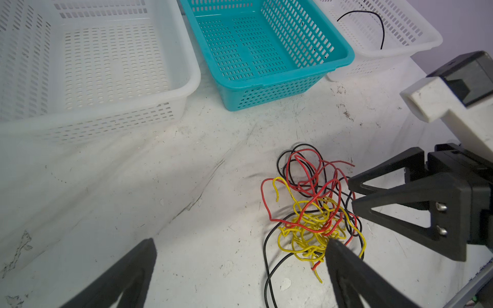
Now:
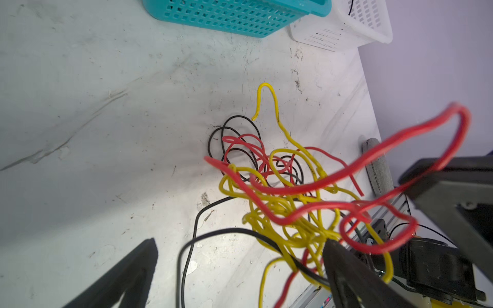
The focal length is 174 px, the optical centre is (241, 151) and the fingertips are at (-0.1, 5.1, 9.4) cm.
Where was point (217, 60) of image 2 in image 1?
[274, 121]
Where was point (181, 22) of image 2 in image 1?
[247, 107]
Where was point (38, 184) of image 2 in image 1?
[191, 222]
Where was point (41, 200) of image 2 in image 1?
[194, 231]
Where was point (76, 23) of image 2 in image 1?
[196, 130]
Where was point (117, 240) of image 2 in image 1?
[233, 257]
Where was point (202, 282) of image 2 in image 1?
[298, 298]
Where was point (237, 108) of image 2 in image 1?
[296, 150]
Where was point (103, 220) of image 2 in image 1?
[223, 243]
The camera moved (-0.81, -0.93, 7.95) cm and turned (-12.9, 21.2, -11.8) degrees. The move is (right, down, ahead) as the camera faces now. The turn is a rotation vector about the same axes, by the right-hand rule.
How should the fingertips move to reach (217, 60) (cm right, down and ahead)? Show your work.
Match in image 1: (274, 121)
Lens distortion: small, but non-square pixels can throw off triangulation
Depth by eye ≈ 25.5 cm
Right of the camera ≈ -3.5 cm
Down from the camera ≈ -12.6 cm
From the fingertips = (right, down, depth) - fingertips = (-3.5, -12.6, 25.5) - (-0.1, 5.1, 9.4) = (-3.4, -17.7, 16.1) cm
Between the fingers? no
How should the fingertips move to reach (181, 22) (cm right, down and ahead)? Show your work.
Match in image 1: (247, 107)
Lens distortion: small, but non-square pixels can throw off triangulation
Depth by eye ≈ 22.4 cm
Right of the camera ≈ -7.8 cm
Down from the camera ≈ -15.6 cm
From the fingertips = (right, down, depth) - fingertips = (-7.8, -15.6, 22.4) - (-0.1, 5.1, 9.4) = (-7.7, -20.7, 13.0) cm
Between the fingers? no
